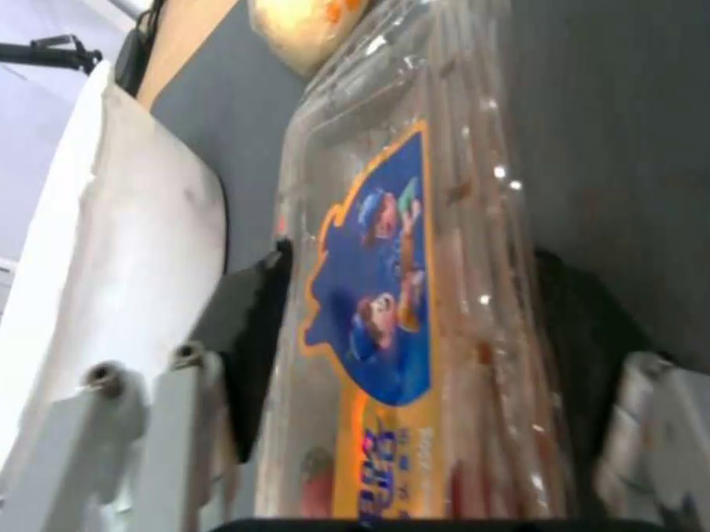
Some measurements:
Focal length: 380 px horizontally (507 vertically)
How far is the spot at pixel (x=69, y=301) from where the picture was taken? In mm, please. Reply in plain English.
The camera is 188 mm from the spot at pixel (x=69, y=301).

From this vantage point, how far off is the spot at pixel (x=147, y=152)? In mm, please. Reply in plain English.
241 mm, roughly.

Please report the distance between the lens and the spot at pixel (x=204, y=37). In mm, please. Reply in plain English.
Depth: 435 mm.

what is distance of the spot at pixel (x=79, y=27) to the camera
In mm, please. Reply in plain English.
Its depth is about 815 mm.

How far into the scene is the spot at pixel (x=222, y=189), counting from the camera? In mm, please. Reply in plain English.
It's roughly 301 mm from the lens.

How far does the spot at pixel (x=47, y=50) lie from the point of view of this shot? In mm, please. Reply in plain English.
Around 644 mm.

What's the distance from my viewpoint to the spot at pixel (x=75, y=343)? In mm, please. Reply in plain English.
About 192 mm from the camera.

